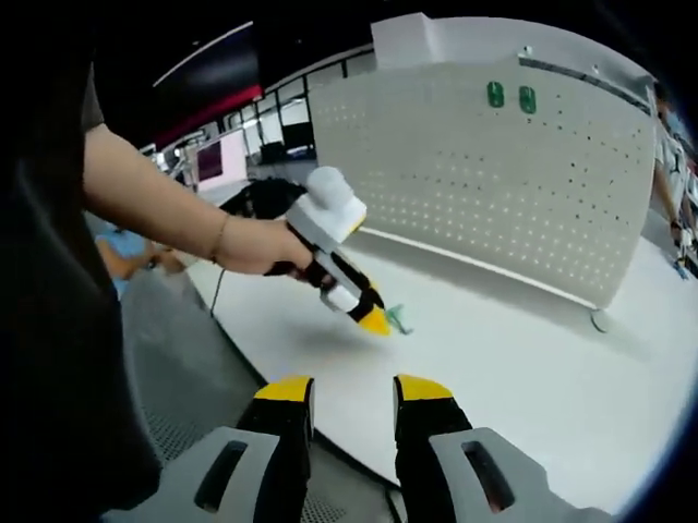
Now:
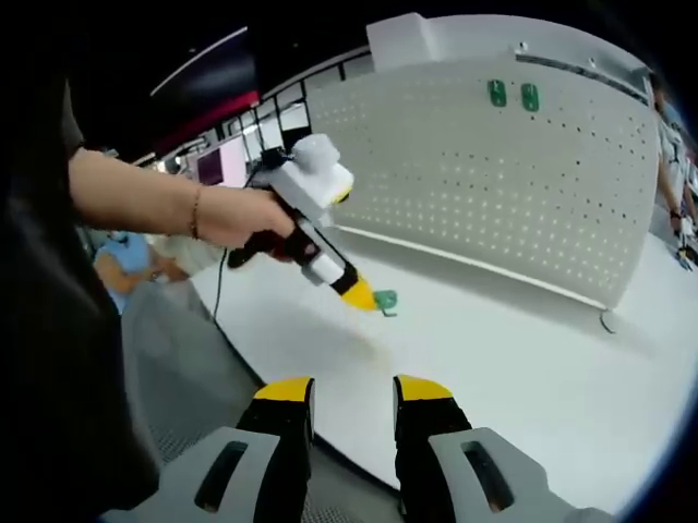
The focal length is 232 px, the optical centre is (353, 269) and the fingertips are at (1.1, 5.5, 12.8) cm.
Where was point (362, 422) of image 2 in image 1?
[360, 416]
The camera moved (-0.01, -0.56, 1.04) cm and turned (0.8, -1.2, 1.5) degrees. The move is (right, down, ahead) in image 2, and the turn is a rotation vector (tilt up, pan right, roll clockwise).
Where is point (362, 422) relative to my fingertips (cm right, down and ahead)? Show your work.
In image 1: (360, 416)
Lens distortion: too large to triangulate
Depth by eye ≈ 21.1 cm
Right of the camera ≈ 1.0 cm
Down from the camera ≈ 16.5 cm
From the fingertips = (right, down, depth) - fingertips = (1.0, 16.5, 21.1) - (1.1, 5.5, 12.8) = (-0.1, 11.0, 8.3) cm
If I closed now, would that point be between the fingertips? no
